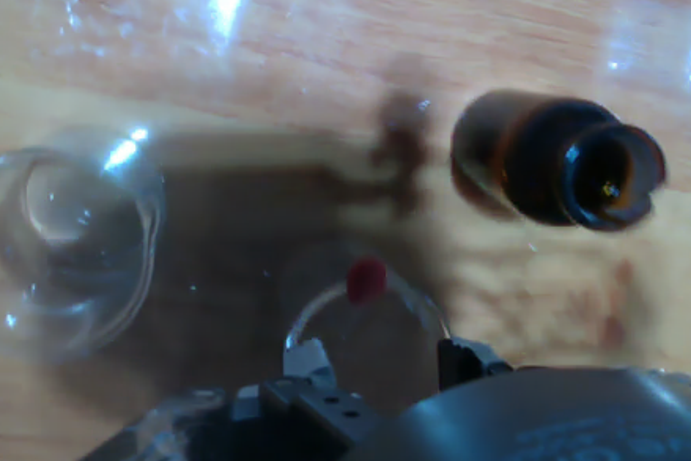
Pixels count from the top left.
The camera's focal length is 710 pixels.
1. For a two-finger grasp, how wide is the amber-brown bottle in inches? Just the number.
2.1
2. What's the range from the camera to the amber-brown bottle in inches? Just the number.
11.1
